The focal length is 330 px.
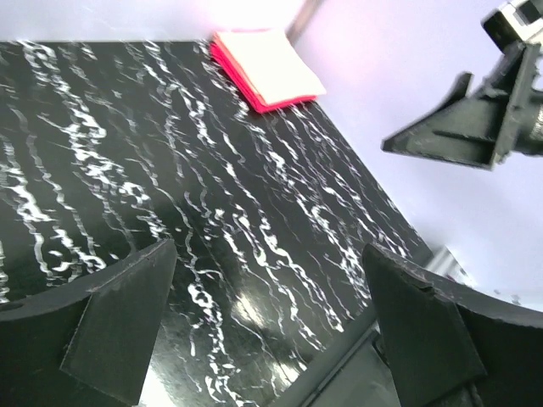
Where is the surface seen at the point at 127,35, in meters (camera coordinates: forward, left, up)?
(0.657, 0.291, 0.345)

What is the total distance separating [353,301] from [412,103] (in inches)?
19.67

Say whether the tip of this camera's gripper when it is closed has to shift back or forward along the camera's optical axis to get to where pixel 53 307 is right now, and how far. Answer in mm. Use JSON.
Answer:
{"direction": "back", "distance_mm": 78}

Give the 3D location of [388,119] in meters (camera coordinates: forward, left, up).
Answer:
(0.854, -0.299, 0.225)

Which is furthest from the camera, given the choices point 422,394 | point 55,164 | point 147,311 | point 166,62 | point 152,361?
point 166,62

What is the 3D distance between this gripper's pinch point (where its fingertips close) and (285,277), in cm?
43.9

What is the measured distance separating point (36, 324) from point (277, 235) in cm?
55.3

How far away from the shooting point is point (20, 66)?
52.6 cm

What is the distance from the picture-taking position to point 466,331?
7.2 centimetres

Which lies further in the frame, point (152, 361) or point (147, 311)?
point (152, 361)

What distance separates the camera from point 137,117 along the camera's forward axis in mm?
588

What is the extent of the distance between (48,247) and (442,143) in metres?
0.469

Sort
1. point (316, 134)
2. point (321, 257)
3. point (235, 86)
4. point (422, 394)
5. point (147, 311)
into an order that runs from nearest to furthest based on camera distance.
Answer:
point (422, 394) < point (147, 311) < point (321, 257) < point (235, 86) < point (316, 134)

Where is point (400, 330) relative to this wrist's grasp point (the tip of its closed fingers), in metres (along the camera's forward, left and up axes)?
(-0.042, -0.044, -0.021)

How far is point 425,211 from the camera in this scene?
868 mm

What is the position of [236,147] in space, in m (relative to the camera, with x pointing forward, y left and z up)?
(0.670, 0.074, 0.119)

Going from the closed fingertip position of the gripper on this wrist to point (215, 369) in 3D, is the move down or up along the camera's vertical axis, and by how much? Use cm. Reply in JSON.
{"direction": "down", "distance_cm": 20.3}

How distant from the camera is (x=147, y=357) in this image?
4.66 inches

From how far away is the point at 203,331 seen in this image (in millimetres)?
465

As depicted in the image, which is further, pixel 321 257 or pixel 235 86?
pixel 235 86

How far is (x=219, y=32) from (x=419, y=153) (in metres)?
0.680

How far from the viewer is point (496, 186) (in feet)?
2.415

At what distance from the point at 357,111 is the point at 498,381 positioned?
0.908m

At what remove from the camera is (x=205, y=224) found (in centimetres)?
55.1

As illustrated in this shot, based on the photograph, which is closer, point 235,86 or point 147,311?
point 147,311

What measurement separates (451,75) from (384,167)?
0.269m

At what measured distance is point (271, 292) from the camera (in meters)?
0.549
